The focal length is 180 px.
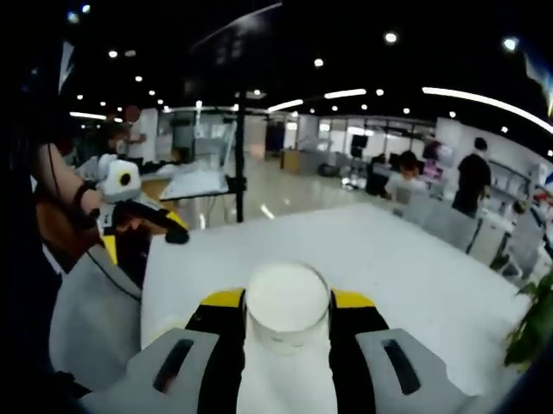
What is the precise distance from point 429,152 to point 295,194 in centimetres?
273.6

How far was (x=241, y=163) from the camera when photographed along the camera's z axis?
784 mm

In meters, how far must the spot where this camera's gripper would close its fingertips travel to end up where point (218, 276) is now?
0.38

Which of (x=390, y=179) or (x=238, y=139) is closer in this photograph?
(x=238, y=139)

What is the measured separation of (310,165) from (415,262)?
4.68 m

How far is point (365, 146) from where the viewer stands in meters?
4.25

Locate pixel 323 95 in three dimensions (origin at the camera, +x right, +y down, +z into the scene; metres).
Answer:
(1.053, -3.209, 4.315)

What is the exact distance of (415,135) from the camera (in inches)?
150.98

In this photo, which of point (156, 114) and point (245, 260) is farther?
point (156, 114)

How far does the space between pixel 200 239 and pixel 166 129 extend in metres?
5.47

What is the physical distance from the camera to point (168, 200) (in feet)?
1.82

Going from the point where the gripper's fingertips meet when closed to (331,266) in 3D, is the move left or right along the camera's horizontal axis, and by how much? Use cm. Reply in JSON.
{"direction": "right", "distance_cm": 12.5}

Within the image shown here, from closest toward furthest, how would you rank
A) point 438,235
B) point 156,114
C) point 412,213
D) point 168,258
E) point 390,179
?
point 168,258 → point 438,235 → point 412,213 → point 390,179 → point 156,114

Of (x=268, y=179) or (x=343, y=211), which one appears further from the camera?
(x=268, y=179)

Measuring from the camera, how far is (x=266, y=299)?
3.82 inches

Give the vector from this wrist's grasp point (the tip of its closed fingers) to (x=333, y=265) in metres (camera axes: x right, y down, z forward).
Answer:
(0.134, 0.112, 0.397)

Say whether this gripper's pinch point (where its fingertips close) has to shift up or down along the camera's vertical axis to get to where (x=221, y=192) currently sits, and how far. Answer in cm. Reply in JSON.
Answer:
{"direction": "up", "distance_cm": 11.8}

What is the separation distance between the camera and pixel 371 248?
2.031 ft

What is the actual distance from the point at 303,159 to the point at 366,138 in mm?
1838

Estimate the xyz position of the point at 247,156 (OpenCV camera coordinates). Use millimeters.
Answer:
(-1178, -1649, 5392)

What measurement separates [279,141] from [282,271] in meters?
5.47

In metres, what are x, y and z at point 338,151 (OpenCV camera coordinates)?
(1.538, -1.724, 5.034)

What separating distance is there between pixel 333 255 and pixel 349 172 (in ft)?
15.12

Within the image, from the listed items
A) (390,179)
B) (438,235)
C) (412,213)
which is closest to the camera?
(438,235)

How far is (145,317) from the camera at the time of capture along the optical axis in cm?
25.7

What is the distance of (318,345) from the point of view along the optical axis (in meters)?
0.27

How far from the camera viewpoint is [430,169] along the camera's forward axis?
213.0cm
